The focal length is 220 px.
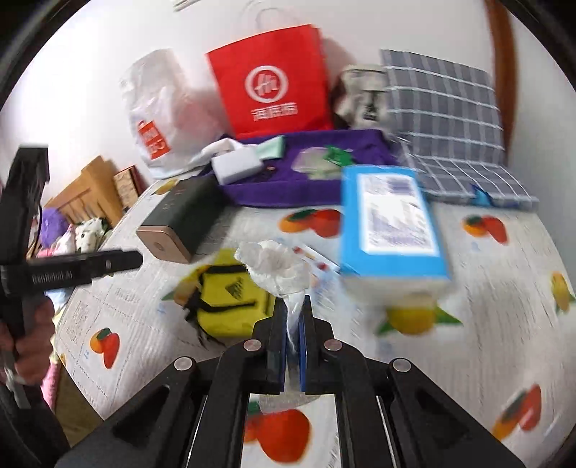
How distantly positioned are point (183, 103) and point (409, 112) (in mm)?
461

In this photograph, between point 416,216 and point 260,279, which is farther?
point 416,216

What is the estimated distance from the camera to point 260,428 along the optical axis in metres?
0.133

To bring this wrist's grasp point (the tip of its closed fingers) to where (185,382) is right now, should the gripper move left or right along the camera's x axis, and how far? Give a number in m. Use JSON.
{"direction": "left", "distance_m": 0.033}

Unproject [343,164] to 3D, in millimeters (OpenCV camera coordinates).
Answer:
(74, -118, 305)

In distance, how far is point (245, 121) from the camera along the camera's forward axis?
1.446 ft

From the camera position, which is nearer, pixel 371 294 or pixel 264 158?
pixel 371 294

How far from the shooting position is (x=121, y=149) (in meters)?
0.652

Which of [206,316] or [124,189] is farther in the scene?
[124,189]

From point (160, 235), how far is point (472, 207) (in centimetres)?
43.6

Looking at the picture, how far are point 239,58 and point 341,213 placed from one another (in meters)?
0.383

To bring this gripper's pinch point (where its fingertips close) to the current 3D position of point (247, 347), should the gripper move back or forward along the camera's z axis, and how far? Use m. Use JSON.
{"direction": "back", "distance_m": 0.058}

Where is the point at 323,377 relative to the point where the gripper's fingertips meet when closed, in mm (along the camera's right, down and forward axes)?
(9, 6, -67)

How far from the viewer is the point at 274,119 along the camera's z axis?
1.391 ft

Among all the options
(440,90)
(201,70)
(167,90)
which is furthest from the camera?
(201,70)

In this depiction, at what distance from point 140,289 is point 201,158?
0.338m

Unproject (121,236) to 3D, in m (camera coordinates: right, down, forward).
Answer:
(-0.374, -0.019, 0.377)

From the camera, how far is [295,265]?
0.114 m

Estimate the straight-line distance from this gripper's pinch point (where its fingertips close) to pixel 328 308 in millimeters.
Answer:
82

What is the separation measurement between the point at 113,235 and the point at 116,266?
14.48 inches

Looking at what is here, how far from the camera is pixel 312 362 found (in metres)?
0.067

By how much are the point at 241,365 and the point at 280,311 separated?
1.40 inches

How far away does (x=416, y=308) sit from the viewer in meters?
0.179

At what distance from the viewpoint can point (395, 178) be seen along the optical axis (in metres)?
0.220

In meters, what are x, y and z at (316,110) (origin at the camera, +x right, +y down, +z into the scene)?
(0.049, -0.276, 0.395)

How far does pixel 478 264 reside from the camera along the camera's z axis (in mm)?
188

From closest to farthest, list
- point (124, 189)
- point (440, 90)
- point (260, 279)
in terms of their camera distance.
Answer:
point (260, 279), point (440, 90), point (124, 189)
